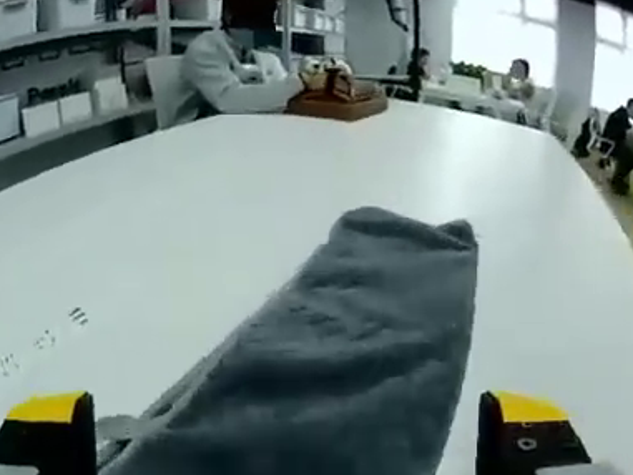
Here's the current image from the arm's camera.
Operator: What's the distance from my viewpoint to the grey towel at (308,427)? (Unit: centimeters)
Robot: 18.9 cm.
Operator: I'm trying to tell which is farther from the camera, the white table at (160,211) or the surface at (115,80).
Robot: The surface at (115,80).
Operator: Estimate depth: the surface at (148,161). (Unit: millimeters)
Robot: 677 mm.
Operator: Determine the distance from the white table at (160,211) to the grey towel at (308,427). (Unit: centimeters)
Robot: 38.3 cm.
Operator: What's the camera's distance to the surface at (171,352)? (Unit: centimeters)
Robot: 24.6 cm.
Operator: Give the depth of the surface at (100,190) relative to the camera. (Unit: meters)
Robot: 0.538 m.
